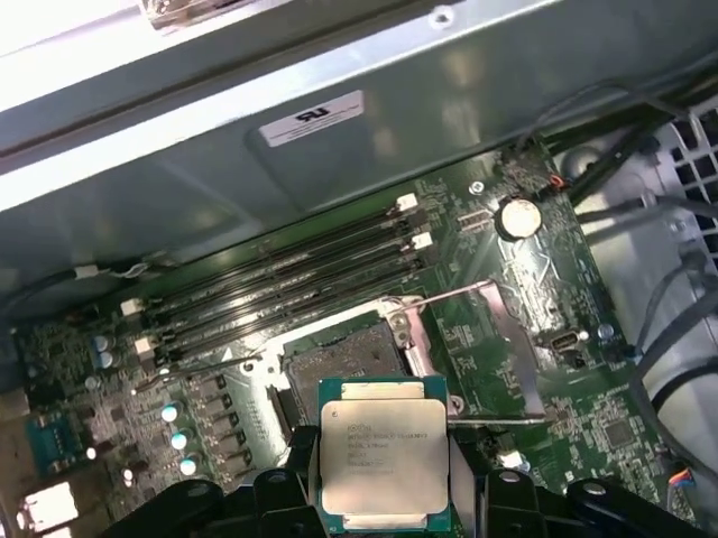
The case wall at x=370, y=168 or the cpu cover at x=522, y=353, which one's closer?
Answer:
the case wall
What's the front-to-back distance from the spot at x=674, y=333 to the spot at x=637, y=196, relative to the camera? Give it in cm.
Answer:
~6.6 centimetres
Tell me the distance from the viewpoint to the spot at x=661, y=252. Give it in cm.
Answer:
~24.7 centimetres
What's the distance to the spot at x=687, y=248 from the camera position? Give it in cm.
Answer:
~24.4 centimetres
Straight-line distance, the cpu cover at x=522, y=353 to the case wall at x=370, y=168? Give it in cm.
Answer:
~12.4 centimetres
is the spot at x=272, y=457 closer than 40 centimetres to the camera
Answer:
yes
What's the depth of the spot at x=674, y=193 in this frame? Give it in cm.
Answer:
~24.6 centimetres
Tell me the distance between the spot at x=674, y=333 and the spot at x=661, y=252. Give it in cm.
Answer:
~8.0 centimetres
